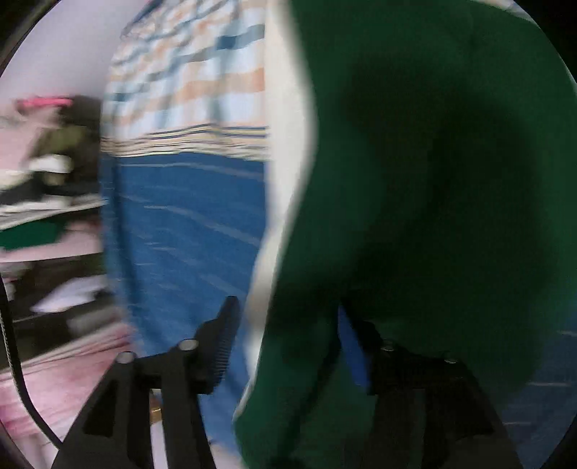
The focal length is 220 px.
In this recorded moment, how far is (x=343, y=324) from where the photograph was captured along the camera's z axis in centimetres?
8.9

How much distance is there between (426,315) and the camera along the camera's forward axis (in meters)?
0.078

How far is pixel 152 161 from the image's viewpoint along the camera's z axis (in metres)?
0.147

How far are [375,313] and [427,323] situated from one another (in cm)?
2.5

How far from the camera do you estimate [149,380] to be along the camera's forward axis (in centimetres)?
4.9

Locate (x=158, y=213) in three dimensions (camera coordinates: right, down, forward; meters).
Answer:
(-0.107, -0.025, 0.156)

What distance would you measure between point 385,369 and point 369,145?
2.93 inches

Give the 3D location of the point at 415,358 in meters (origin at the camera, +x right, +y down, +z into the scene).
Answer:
(0.041, 0.038, 0.058)

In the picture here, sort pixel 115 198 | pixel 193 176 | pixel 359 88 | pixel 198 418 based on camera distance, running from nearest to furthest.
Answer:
pixel 198 418
pixel 359 88
pixel 193 176
pixel 115 198

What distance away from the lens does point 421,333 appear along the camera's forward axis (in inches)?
3.13

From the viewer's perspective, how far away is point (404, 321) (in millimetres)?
83

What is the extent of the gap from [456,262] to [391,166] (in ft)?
0.149

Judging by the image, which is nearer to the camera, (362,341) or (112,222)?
(362,341)

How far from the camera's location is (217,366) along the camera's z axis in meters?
0.061

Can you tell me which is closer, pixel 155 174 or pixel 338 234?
pixel 338 234

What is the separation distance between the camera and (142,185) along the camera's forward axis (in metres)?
0.164

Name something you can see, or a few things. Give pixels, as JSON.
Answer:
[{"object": "pink curtain", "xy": [54, 389]}, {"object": "checked blanket", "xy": [187, 72]}, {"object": "jacket", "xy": [414, 198]}]

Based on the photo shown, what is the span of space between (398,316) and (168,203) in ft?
0.528
